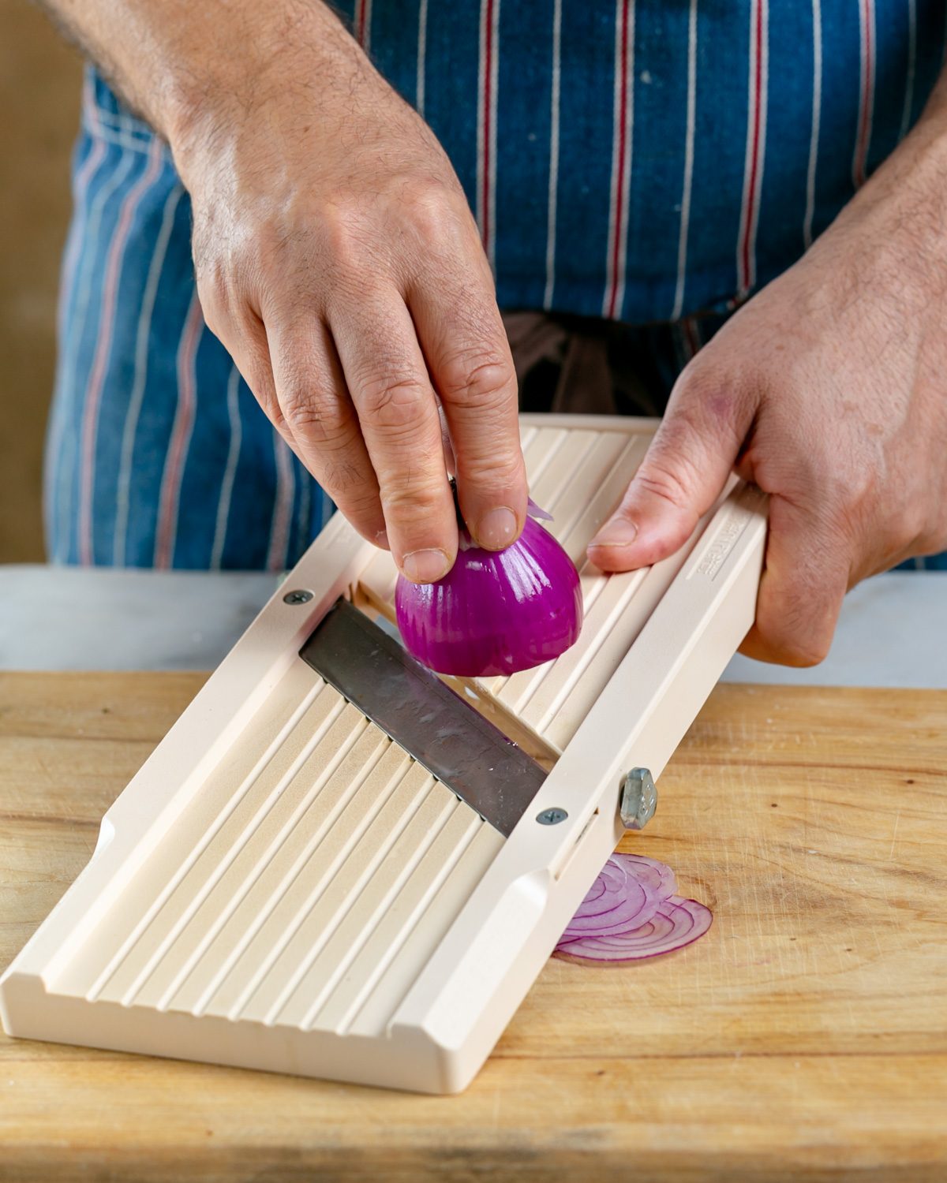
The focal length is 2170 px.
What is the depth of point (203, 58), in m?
0.713
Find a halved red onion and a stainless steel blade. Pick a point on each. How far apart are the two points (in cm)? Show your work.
Halved red onion: pixel (494, 608), depth ~ 66.3 cm
Stainless steel blade: pixel (423, 716), depth ~ 67.9 cm
Offset in the image plane ~ 4.0 cm
Depth offset = 67.9 - 66.3 = 1.6 cm
Distance = sqrt(offset in the image plane**2 + depth offset**2) = sqrt(4.0**2 + 1.6**2) = 4.3 cm
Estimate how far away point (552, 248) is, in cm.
87.7
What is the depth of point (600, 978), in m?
0.639
